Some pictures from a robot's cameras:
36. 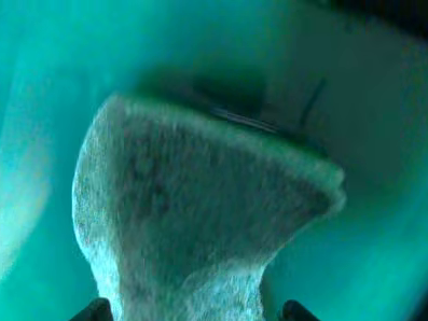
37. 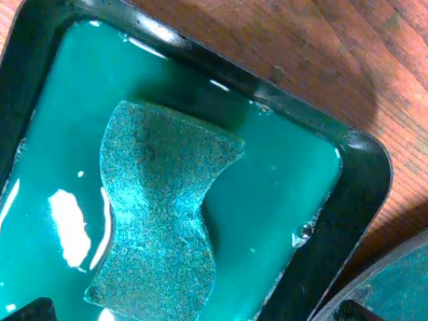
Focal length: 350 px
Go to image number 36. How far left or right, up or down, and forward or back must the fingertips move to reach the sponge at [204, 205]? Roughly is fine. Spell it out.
right by zero centimetres / up by three centimetres / forward by one centimetre
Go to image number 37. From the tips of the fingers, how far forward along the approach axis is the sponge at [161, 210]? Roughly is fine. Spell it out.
nine centimetres
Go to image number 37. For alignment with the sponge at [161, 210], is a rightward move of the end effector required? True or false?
false
